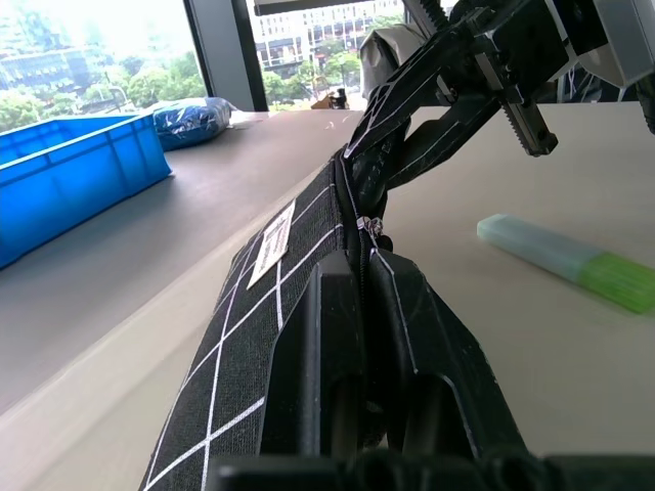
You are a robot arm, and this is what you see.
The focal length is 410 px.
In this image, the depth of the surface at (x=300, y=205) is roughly one hundred sixty-five millimetres.
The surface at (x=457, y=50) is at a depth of one hundred sixty-three millimetres.
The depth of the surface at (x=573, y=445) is one hundred forty-four millimetres.
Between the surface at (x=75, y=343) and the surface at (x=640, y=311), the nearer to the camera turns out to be the surface at (x=640, y=311).
